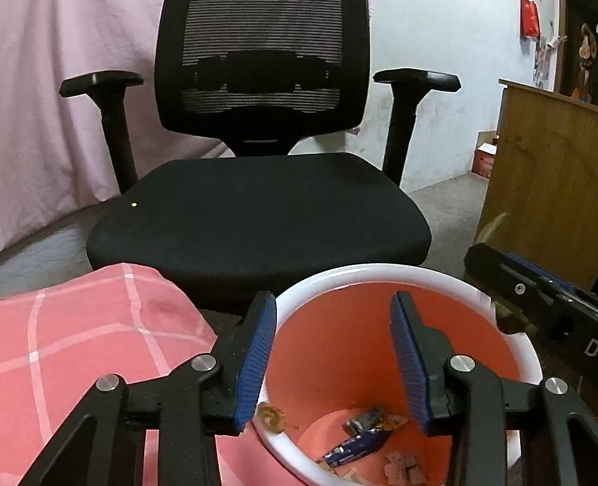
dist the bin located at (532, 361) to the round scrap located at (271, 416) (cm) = 24
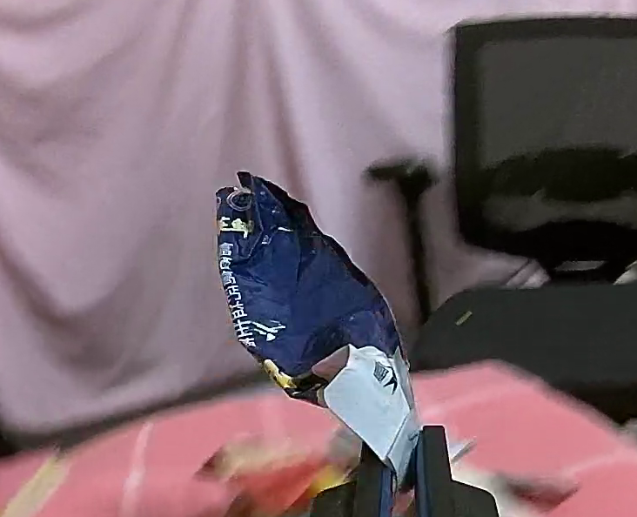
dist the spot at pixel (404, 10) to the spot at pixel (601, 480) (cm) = 109
